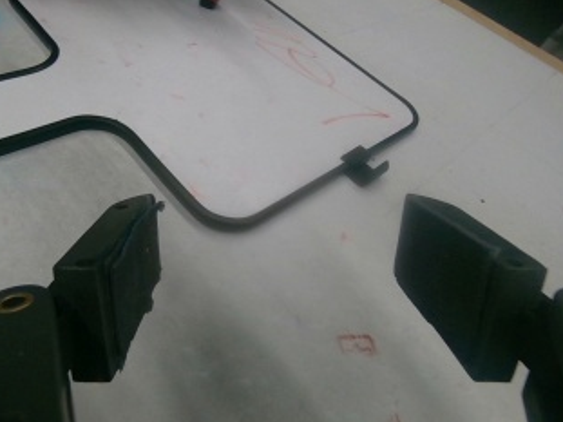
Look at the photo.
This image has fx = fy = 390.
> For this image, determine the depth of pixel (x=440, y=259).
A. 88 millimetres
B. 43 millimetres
A
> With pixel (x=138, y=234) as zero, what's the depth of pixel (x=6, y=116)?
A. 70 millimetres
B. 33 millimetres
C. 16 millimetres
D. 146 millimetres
A
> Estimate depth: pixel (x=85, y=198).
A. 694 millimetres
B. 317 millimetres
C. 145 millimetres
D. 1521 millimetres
C
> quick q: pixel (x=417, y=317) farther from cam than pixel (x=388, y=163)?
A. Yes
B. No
B
